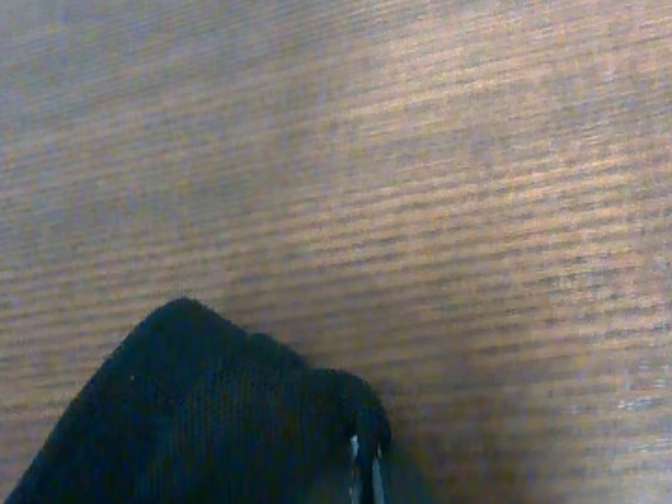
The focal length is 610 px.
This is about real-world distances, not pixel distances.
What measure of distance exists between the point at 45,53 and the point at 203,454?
0.104 metres

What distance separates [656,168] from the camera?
0.332 feet

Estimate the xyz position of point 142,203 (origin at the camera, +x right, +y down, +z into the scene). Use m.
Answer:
(-0.040, -0.010, 0.128)

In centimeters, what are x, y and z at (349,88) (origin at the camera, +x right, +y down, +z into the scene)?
(0.3, -3.3, 12.1)

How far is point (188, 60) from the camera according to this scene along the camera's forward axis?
134mm

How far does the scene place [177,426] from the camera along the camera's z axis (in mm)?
102

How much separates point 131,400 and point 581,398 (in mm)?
75

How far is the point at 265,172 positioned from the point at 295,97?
1.7cm

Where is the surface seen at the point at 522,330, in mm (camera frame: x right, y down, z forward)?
(32, 13, 101)

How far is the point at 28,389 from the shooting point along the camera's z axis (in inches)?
4.88

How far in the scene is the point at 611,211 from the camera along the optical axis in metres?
0.102

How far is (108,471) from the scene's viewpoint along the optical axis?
0.338ft

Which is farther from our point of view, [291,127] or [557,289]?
[291,127]

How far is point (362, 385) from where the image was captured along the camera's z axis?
0.339 ft

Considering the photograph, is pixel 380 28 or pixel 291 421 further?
pixel 380 28

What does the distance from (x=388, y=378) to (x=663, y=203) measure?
5.6cm

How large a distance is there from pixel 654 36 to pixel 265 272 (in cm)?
8.4

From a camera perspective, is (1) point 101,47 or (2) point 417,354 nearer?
(2) point 417,354

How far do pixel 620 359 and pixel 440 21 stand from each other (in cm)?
7.2

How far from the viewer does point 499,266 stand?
104 mm

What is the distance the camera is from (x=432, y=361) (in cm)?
10.4
